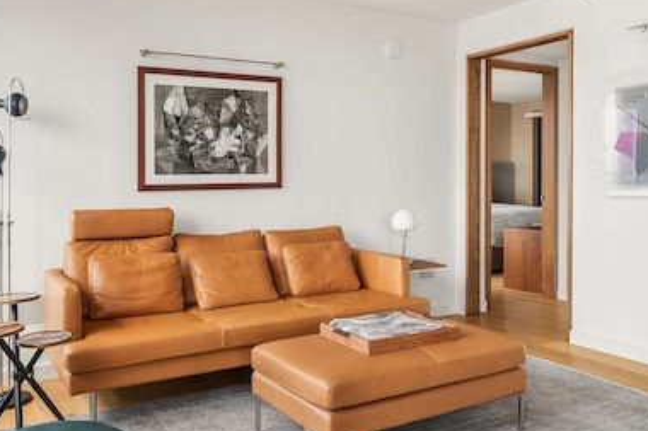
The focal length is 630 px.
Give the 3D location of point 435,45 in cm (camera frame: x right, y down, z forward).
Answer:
(103, -157, 568)

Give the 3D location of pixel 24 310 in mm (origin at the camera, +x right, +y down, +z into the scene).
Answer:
(-1897, 601, 4048)

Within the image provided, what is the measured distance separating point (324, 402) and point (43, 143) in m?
2.65

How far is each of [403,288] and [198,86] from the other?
208cm

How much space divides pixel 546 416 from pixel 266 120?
2838 mm

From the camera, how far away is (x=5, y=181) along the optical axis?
3952 mm

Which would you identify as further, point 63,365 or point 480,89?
point 480,89

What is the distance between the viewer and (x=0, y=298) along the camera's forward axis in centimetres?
345

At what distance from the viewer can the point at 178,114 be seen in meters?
4.49

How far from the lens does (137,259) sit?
3881mm

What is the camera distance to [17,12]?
12.9 ft

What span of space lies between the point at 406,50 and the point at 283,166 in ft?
5.27

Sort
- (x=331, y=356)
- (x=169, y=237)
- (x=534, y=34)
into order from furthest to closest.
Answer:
(x=534, y=34), (x=169, y=237), (x=331, y=356)

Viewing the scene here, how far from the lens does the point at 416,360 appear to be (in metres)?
2.84

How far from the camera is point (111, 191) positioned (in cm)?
430

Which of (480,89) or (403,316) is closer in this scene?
(403,316)

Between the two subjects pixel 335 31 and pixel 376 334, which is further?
pixel 335 31

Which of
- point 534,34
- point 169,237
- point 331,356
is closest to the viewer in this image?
point 331,356

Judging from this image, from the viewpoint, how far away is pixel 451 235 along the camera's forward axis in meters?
5.86

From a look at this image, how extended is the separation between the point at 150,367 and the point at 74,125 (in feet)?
5.81

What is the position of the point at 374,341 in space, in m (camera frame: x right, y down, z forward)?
(0.23, 0.57, 2.90)

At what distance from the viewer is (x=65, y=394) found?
3802 millimetres

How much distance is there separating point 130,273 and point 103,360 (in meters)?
0.73
